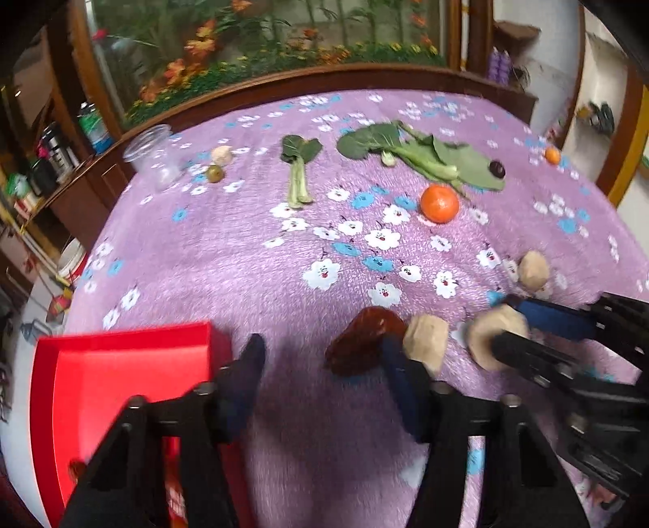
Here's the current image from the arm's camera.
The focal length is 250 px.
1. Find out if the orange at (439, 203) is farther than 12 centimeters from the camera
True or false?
True
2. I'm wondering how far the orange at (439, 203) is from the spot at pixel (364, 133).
17 centimeters
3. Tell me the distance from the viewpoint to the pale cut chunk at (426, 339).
12 centimeters
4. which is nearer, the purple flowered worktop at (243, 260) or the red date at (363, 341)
The red date
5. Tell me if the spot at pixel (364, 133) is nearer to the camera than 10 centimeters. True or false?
False
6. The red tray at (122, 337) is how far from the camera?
13 centimeters
